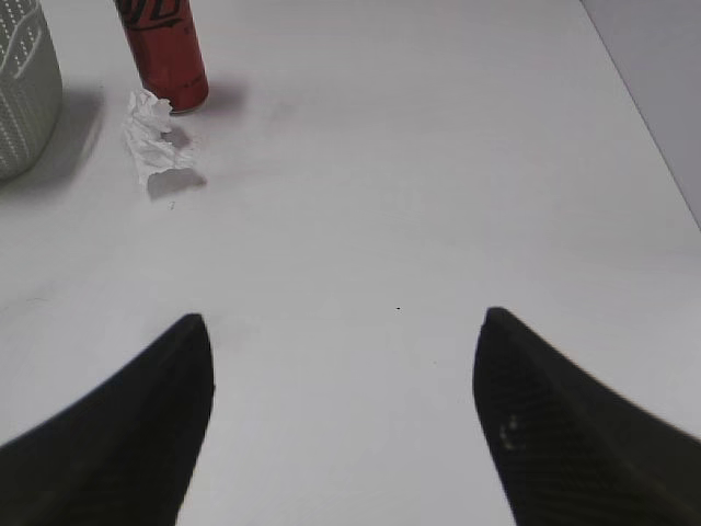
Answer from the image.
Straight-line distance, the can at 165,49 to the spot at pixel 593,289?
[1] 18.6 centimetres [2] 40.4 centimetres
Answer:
2
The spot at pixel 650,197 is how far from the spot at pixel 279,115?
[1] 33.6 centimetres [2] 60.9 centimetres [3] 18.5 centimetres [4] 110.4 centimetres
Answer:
1
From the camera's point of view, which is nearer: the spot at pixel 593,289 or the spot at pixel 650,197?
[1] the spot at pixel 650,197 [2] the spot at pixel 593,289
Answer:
2
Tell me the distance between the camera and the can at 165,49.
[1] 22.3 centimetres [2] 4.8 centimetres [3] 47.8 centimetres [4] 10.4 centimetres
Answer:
3
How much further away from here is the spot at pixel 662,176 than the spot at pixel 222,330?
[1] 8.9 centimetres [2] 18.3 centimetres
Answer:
1
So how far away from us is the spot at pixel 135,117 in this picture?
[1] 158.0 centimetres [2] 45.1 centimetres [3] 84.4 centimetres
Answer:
2
